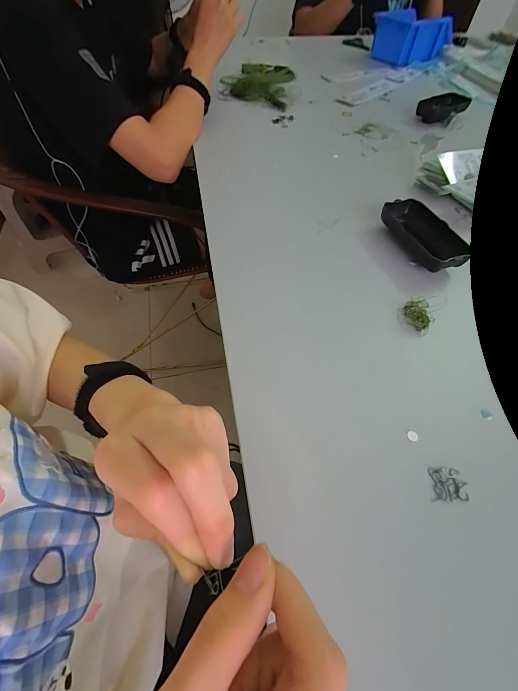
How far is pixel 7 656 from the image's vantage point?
153mm

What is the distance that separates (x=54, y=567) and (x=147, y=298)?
1.336m

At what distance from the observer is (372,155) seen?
474mm

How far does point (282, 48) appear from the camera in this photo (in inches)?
31.38

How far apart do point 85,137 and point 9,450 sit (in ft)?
2.007

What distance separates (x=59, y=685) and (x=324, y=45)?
1.272 m

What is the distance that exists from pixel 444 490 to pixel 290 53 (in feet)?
3.526

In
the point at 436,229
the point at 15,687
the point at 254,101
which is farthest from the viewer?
the point at 254,101

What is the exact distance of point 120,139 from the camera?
437mm

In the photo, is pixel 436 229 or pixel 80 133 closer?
pixel 436 229

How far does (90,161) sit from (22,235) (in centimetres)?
98.9

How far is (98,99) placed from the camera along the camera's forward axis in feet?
1.552

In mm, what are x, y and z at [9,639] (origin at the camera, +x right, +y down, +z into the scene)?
(-131, 154, 152)

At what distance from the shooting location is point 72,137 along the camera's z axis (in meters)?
0.547

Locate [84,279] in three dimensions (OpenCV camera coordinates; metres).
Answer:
(-0.845, -0.318, 1.405)

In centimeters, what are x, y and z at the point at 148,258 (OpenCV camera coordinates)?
(-27.6, -21.8, 72.7)

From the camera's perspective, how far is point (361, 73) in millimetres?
700

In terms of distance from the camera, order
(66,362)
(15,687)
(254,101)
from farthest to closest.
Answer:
(254,101), (66,362), (15,687)

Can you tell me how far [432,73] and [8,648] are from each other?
3.649 feet

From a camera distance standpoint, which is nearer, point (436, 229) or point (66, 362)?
point (66, 362)

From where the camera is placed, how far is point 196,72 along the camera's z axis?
0.525m

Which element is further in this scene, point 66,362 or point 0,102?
point 0,102

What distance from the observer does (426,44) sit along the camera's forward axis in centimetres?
70.5
